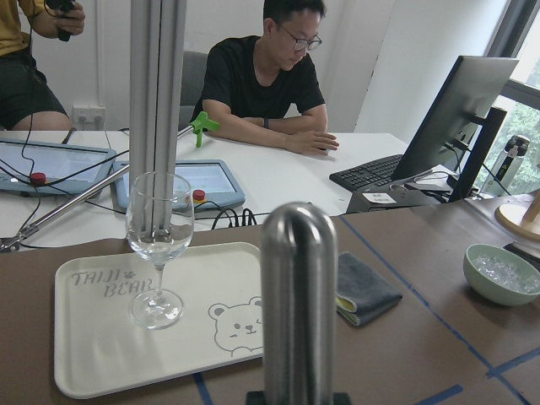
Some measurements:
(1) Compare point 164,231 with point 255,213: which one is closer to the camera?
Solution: point 164,231
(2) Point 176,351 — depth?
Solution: 0.481 m
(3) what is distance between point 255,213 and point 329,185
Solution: 0.320 m
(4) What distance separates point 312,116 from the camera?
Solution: 1.470 m
